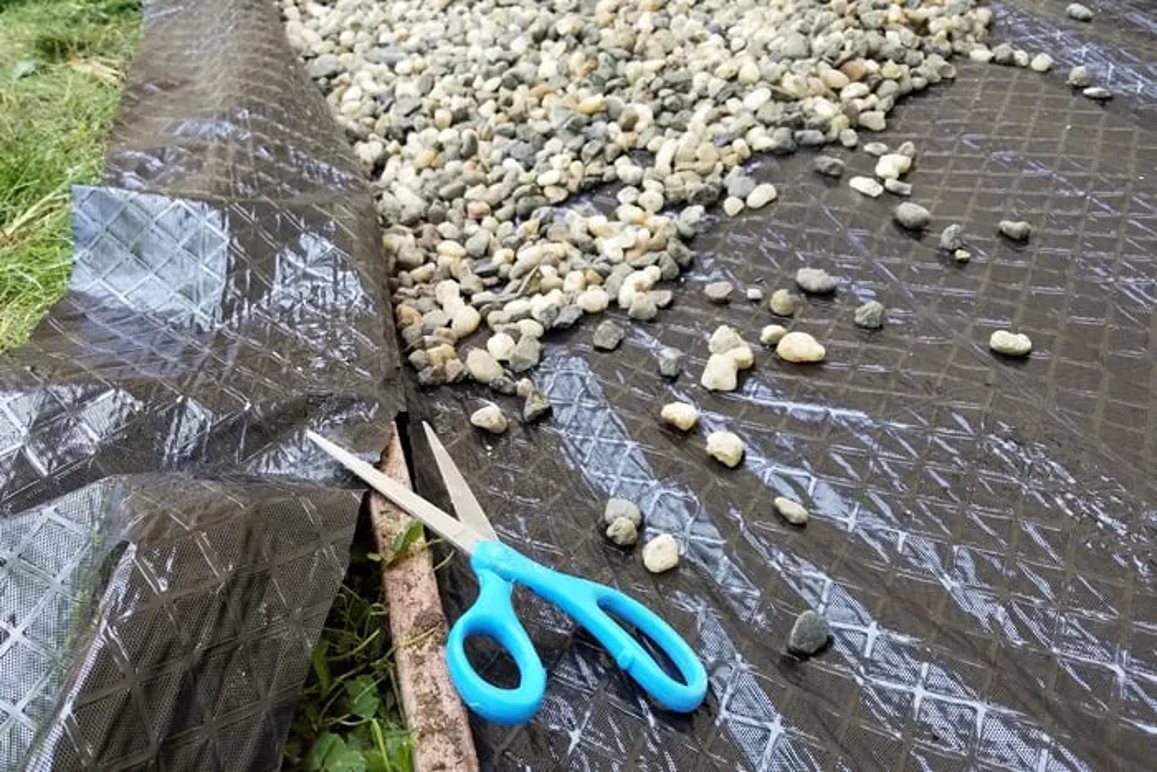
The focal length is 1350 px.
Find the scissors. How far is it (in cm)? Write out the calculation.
Pixel: (539, 582)
Edge pixels: (308, 433), (688, 711)
Apparent size = √((688 − 308)² + (711 − 433)²) = 471 px
Physical size ≈ 19.1 cm
Depth = focal length × physical size / apparent size = 1350 × 19.1 / 471 = 54.7 cm
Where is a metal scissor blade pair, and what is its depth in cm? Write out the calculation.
Pixel: (407, 498)
Edge pixels: (306, 433), (481, 541)
Apparent size = √((481 − 306)² + (541 − 433)²) = 206 px
Physical size ≈ 8.9 cm
Depth = focal length × physical size / apparent size = 1350 × 8.9 / 206 = 58.3 cm
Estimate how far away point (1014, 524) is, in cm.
58.8
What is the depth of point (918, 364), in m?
0.66
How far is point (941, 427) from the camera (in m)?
0.63
